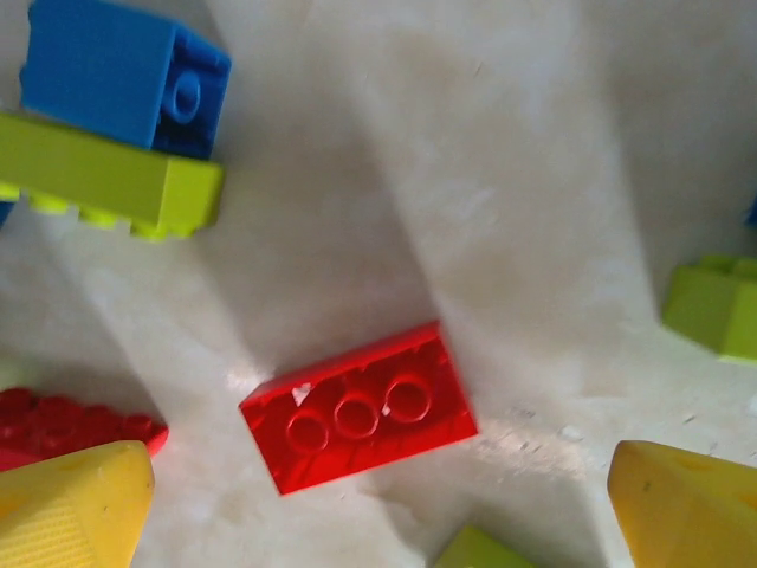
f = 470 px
If the red brick near (358, 408) and the lime brick near (713, 308) were swept rightward together in the camera's view, which of the red brick near (358, 408) or the lime brick near (713, 308) would be at the back, liable to be bumped from behind?

The red brick

If you cut the picture in two and binned the half with the lime brick near (713, 308), which half, left or right, did you bin?

Right

